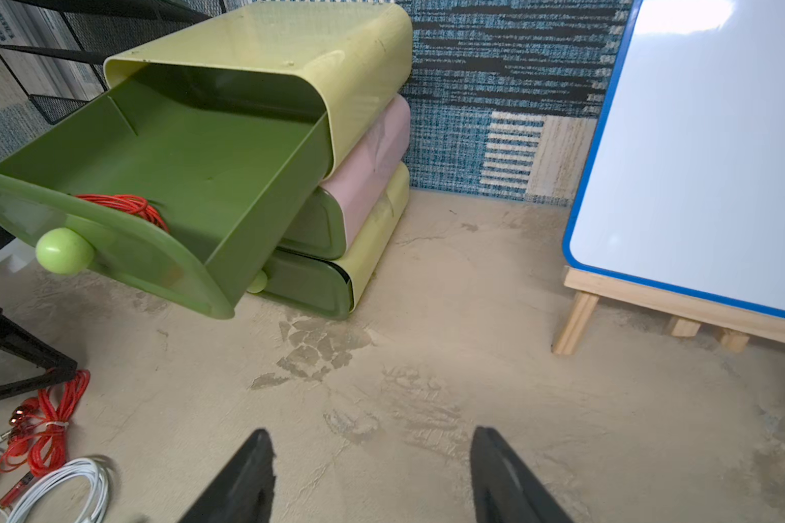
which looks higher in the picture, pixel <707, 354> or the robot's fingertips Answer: pixel <707, 354>
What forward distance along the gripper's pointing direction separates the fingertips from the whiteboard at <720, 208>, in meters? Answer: approx. 0.168 m
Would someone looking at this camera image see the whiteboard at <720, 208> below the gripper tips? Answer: no
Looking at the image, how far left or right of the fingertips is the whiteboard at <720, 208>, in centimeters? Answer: right: 24.1 cm
